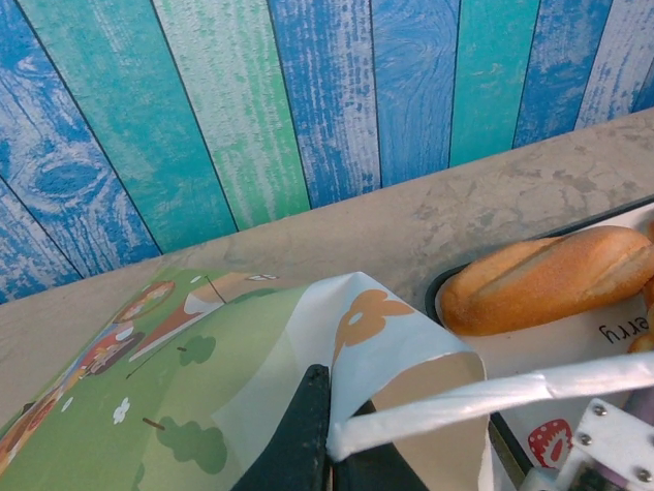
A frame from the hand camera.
### Looking at this photo, what's the depth of point 331,256? I need it in centimeters. A rough figure will do. Digits only.
43

### Compute the depth of point 309,117 in camera coordinates. I need it in centimeters. A rough figure will do. Digits only.
43

### What's the camera's distance to point 325,66? I need it in centimeters. A rough figure will do. Digits only.
40

### Which lies at the greater depth: point 514,424 or point 534,220?
point 534,220

### Estimate the camera's range to point 236,42. I need it in centimeters. A rough figure will do. Digits only.
37

